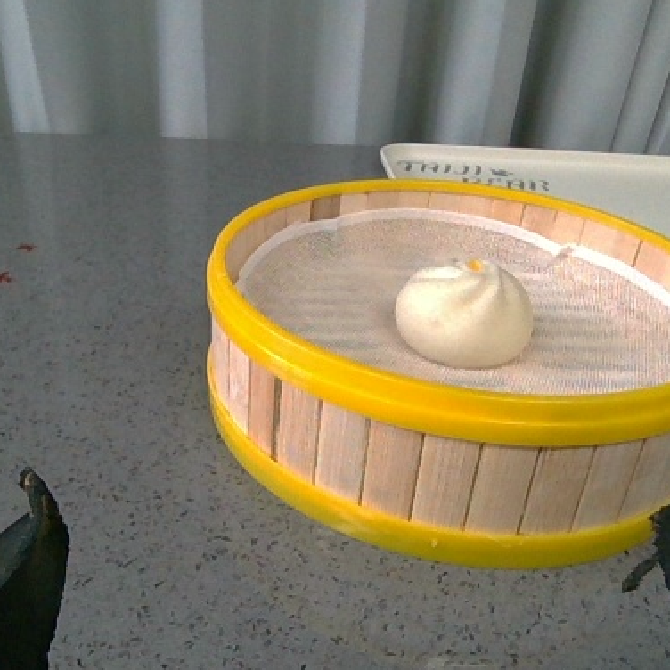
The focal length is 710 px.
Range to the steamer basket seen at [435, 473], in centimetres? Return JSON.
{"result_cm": 22.2}
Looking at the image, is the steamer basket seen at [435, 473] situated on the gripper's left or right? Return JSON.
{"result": "right"}
